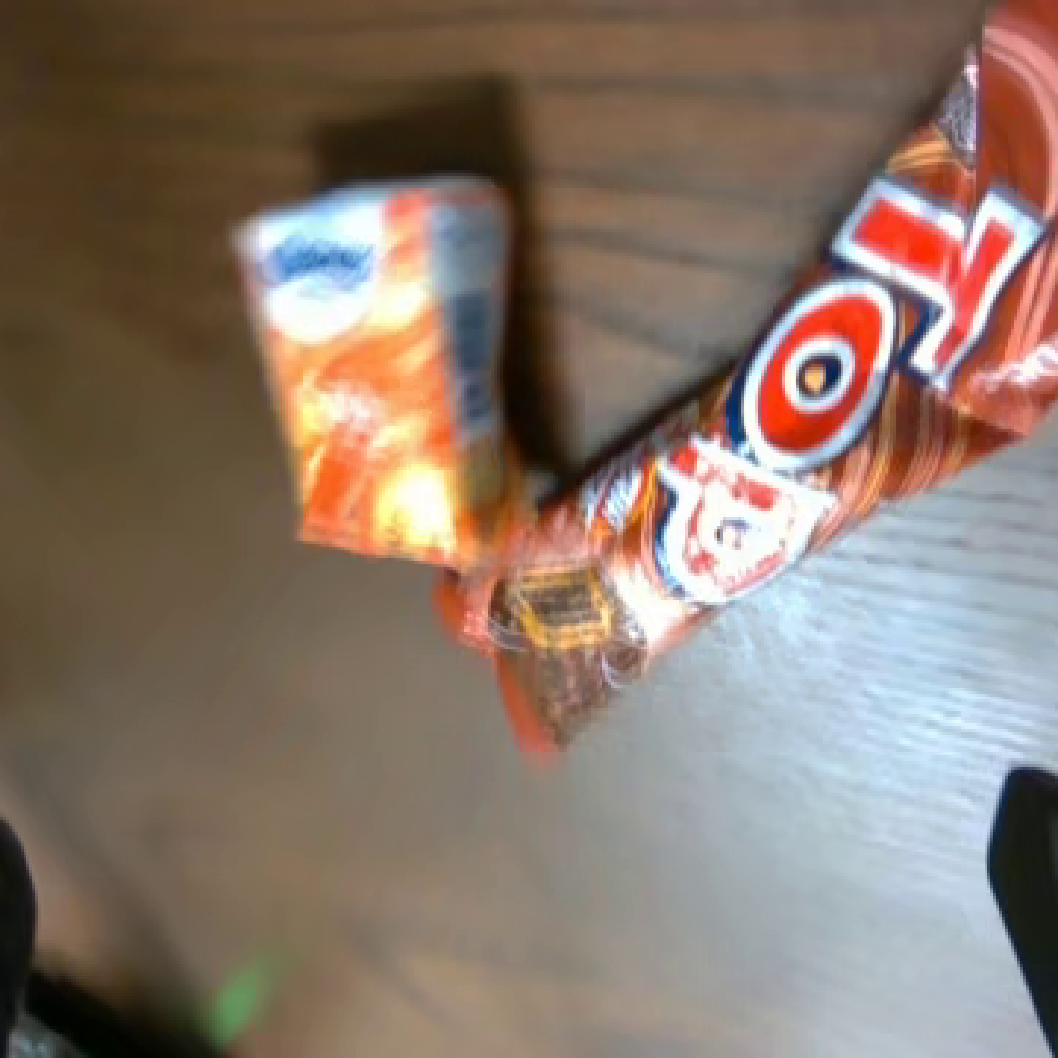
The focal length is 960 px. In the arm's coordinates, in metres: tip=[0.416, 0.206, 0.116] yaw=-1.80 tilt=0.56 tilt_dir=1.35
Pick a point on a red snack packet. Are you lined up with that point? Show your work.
Red snack packet: pixel (1015, 265)
Going straight down, the gripper lands at: (766, 537)
Error right in the image ≈ 0.029 m
Error up in the image ≈ 0.049 m
Image right, in the arm's axes = (cos(yaw), sin(yaw)) = (cos(-1.80), sin(-1.80)) = (-0.227, -0.974)
Image up, in the arm's axes = (-sin(yaw), cos(yaw)) = (0.974, -0.227)
Move = error right × image right + error up × image up = 0.029 × (-0.227, -0.974) + 0.049 × (0.974, -0.227) = (0.041, -0.039) m
New position = tip + move = (0.416, 0.206) + (0.041, -0.039) = (0.457, 0.167) m
Distance to move = √(0.041² + (-0.039)²) = 0.057 m
Lined up (within 0.02 m)? 0.057 ≥ 0.02, so no
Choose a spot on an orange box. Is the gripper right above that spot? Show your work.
Orange box: pixel (377, 263)
Going straight down, the gripper lands at: (766, 537)
Error right in the image ≈ -0.076 m
Error up in the image ≈ 0.041 m
Image right, in the arm's axes = (cos(yaw), sin(yaw)) = (cos(-1.80), sin(-1.80)) = (-0.227, -0.974)
Image up, in the arm's axes = (-sin(yaw), cos(yaw)) = (0.974, -0.227)
Move = error right × image right + error up × image up = -0.076 × (-0.227, -0.974) + 0.041 × (0.974, -0.227) = (0.057, 0.065) m
New position = tip + move = (0.416, 0.206) + (0.057, 0.065) = (0.473, 0.271) m
Distance to move = √(0.057² + 0.065²) = 0.086 m
Lined up (within 0.02 m)? 0.086 ≥ 0.02, so no
